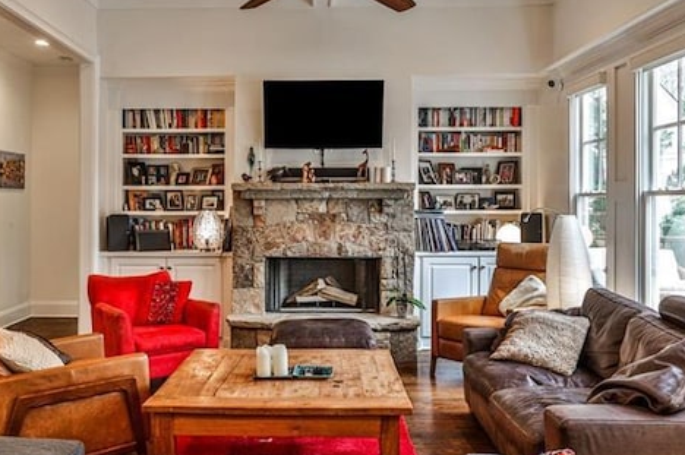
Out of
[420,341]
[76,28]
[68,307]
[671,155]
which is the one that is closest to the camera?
[671,155]

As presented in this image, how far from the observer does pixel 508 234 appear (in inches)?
228

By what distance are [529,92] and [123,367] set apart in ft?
15.5

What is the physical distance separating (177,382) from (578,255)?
303 cm

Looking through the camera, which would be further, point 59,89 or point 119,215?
point 59,89

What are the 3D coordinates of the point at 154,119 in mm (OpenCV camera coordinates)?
(-1888, -1087, 5978)

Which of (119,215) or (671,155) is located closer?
(671,155)

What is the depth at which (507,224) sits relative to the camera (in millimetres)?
5942

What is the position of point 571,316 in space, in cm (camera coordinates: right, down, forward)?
(134, 52, 374)

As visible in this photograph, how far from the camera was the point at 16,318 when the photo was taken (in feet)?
21.6

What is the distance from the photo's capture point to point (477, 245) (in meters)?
6.08

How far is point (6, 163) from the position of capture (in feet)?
20.4

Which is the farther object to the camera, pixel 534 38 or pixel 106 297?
pixel 534 38

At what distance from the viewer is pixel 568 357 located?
3480mm

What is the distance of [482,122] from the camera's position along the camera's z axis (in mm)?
6123

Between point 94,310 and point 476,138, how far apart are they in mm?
3918

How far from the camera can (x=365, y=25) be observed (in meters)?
5.60

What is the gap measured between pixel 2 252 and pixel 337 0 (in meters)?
4.31

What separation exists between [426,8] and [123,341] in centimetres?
392

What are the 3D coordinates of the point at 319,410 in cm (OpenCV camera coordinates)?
(-10, 77, 262)

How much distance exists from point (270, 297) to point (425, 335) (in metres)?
1.51

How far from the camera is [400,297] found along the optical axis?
553 cm

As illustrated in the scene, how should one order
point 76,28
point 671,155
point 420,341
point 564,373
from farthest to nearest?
1. point 420,341
2. point 76,28
3. point 671,155
4. point 564,373
